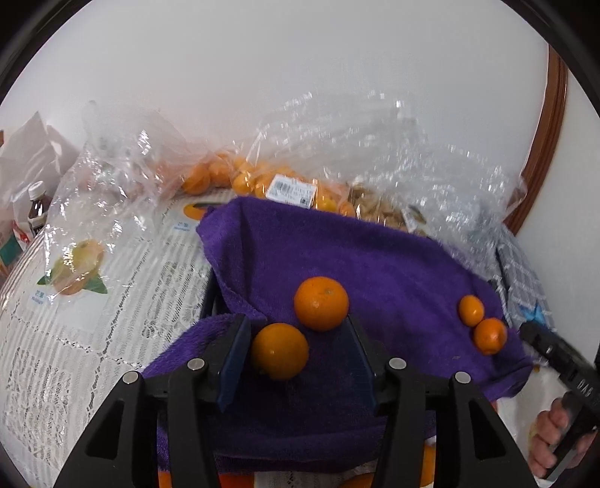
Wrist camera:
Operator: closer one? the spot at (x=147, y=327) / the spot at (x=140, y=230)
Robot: spot at (x=147, y=327)
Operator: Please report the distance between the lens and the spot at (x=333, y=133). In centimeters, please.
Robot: 29.9
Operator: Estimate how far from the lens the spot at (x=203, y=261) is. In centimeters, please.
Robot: 19.4
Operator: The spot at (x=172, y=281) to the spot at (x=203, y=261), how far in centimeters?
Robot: 3.6
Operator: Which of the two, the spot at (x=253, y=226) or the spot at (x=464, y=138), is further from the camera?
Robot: spot at (x=464, y=138)
